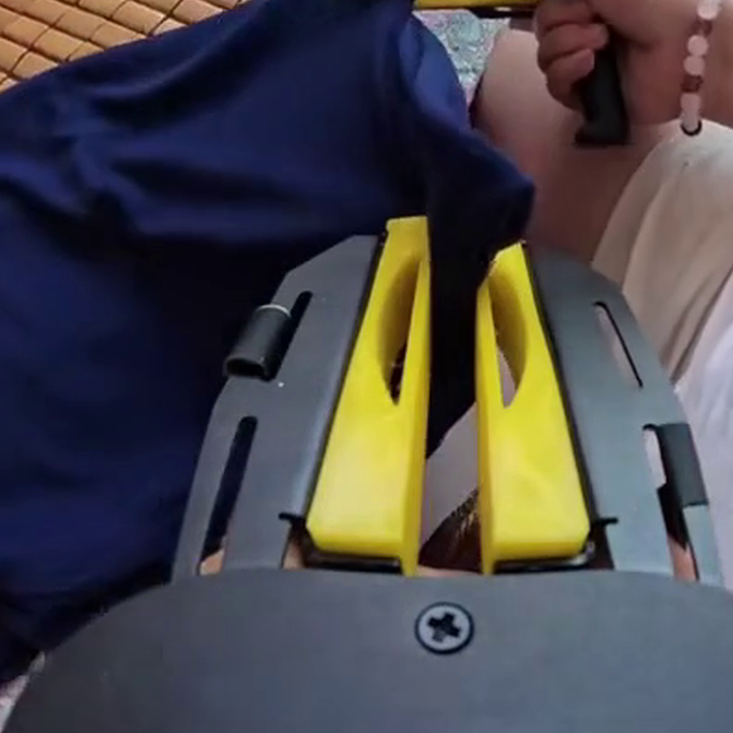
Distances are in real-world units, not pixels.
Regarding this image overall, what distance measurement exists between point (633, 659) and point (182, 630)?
48mm

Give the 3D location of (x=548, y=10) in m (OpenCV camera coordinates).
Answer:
(0.085, -0.168, 0.198)

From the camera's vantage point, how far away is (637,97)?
0.210 metres

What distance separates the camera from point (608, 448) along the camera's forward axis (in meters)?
0.071

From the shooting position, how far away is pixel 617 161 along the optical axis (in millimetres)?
263

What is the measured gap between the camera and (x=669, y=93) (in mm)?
198

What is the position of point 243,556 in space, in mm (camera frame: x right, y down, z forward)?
(-16, 25, 68)

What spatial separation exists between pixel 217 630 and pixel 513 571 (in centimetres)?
3.7

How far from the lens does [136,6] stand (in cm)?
31.7

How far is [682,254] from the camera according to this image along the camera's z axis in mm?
228

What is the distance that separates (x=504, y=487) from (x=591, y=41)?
22.9 centimetres

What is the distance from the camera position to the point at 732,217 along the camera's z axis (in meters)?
0.212

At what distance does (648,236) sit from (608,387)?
20.7cm

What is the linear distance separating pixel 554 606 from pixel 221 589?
0.122 feet

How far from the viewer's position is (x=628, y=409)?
0.245ft

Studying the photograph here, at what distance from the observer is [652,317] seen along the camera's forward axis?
240mm

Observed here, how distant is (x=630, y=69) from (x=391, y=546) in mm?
247

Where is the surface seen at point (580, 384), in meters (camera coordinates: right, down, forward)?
(0.033, 0.004, 0.079)
